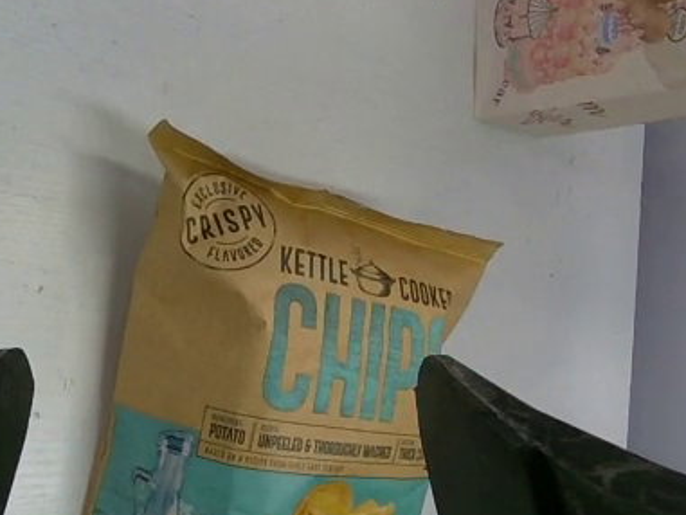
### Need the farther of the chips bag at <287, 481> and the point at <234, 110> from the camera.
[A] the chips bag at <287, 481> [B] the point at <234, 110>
[B] the point at <234, 110>

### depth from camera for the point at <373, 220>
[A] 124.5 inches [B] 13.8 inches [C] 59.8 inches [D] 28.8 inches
[B] 13.8 inches

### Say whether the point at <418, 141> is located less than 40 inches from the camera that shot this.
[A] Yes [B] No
[A] Yes

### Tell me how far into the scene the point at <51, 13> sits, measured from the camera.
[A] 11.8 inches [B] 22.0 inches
[A] 11.8 inches

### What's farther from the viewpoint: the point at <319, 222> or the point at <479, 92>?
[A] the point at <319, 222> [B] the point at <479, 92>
[B] the point at <479, 92>

